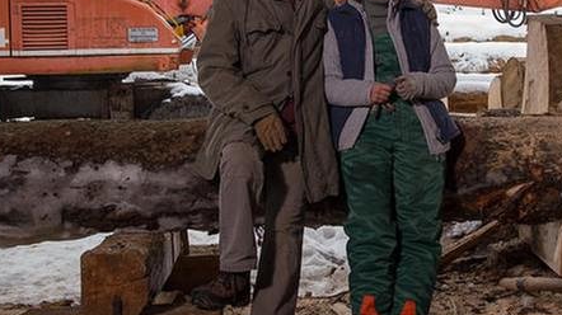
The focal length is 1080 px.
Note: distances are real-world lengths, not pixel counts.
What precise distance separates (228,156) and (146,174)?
697mm

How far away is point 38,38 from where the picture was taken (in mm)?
8816

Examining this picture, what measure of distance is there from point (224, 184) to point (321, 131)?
17.6 inches

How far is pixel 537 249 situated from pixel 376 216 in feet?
6.15

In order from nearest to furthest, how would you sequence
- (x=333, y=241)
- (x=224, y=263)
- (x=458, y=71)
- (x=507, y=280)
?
1. (x=224, y=263)
2. (x=507, y=280)
3. (x=333, y=241)
4. (x=458, y=71)

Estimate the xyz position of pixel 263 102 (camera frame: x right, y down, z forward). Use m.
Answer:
(-0.07, -0.22, 4.25)

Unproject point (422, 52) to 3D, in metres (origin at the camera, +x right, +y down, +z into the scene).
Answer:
(0.59, -0.44, 4.47)

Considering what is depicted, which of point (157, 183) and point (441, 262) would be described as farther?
point (441, 262)

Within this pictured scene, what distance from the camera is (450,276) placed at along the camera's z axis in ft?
20.5

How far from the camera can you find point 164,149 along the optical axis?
193 inches

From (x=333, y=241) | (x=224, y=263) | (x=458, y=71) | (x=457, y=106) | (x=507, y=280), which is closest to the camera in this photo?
(x=224, y=263)

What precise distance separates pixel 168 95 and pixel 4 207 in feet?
16.4

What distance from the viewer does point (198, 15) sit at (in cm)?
967

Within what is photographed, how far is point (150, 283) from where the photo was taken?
4348mm

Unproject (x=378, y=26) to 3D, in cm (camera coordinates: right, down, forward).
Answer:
(41, -55, 448)

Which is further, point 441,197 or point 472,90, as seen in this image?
point 472,90

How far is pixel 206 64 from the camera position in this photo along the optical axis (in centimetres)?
432

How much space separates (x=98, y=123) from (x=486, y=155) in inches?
71.2

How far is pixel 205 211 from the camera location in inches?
192

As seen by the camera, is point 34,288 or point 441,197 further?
point 34,288

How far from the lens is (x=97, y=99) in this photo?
31.3 feet

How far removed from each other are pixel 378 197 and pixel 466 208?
687 mm

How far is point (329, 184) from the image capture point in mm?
4361
